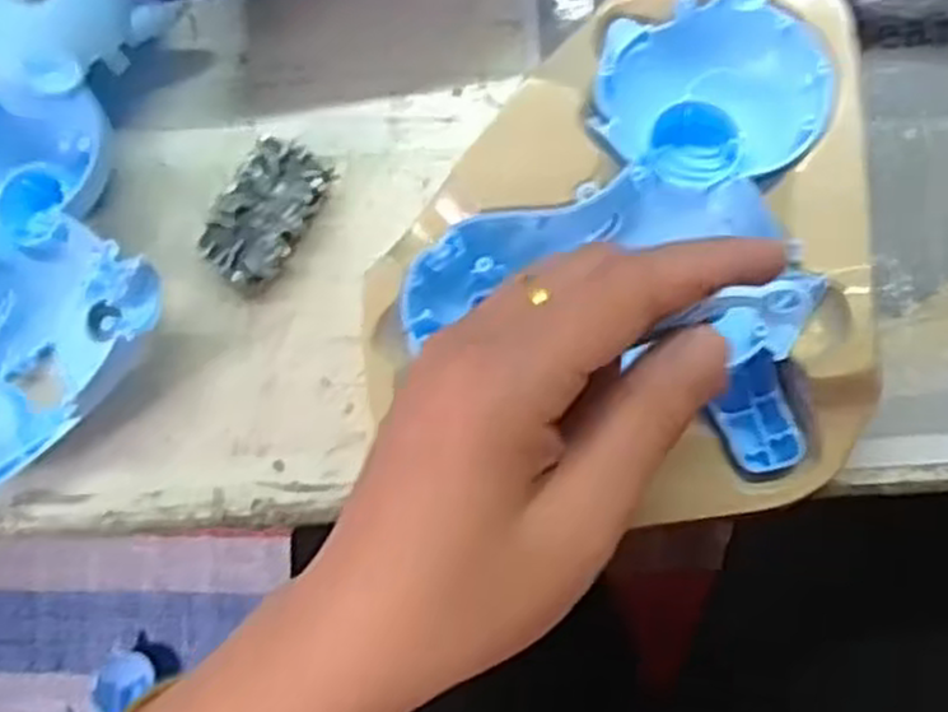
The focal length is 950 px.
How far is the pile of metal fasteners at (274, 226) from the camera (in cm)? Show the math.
Edges: (305, 146), (223, 280)
Physical span ≈ 5.8 cm
Span in pixels = √((305 − 223)² + (280 − 146)²) = 157 px
Depth = focal length × physical span ÷ span in pixels = 950 × 5.8 ÷ 157 = 35.1 cm
